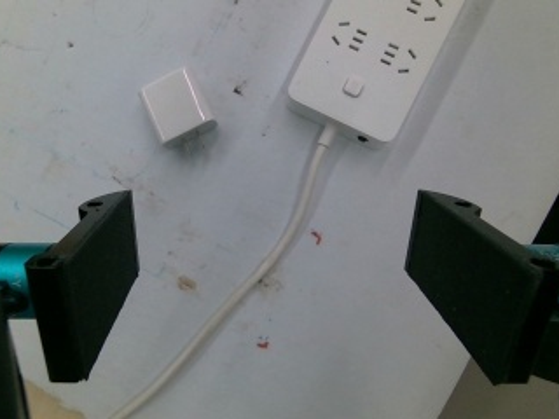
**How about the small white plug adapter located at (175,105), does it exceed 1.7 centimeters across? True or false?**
true

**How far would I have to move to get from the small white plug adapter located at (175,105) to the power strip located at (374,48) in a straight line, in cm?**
15.3

